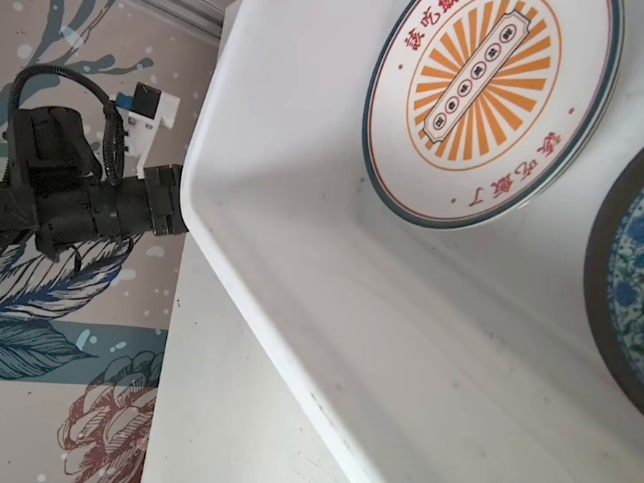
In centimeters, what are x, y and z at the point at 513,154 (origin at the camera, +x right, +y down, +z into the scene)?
(11.3, -4.8, 30.4)

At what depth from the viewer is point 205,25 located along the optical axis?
2.500 feet

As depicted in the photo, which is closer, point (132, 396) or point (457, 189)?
point (457, 189)

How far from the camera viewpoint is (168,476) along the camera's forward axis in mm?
618

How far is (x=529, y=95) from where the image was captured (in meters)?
0.303

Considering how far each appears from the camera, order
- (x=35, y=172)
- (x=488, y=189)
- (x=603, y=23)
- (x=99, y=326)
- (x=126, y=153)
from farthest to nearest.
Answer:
(x=99, y=326), (x=126, y=153), (x=35, y=172), (x=488, y=189), (x=603, y=23)

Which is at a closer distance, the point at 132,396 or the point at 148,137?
the point at 148,137

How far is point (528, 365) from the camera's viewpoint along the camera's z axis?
28.8 centimetres

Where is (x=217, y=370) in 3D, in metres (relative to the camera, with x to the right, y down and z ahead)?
(-0.124, 0.142, 0.569)

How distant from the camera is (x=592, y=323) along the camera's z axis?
0.239 metres

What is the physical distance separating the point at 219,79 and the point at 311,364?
21.5 centimetres

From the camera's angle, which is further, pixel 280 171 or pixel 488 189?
pixel 280 171

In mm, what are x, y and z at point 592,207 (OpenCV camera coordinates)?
(147, -17, 279)

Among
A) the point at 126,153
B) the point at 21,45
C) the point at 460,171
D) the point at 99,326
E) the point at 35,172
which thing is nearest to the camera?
the point at 460,171

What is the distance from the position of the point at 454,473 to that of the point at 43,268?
0.640m

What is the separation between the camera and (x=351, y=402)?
0.690 ft

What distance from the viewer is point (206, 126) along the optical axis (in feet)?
1.174

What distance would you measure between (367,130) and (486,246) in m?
0.129

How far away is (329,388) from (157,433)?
21.53 inches

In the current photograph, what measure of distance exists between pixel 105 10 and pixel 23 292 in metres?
0.384

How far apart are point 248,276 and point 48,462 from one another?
1.947 ft

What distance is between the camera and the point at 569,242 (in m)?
0.285

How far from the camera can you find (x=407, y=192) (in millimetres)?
353
